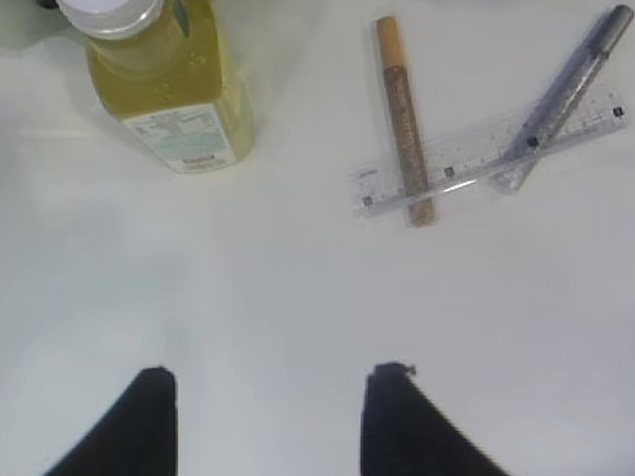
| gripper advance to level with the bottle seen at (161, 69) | 202 millimetres |
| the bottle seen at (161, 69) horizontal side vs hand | left |
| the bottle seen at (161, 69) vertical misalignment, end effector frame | up 27 millimetres |
